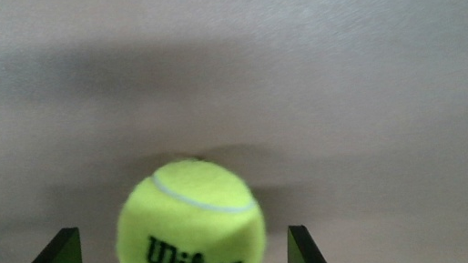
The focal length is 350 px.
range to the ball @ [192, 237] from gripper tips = 2.6 cm
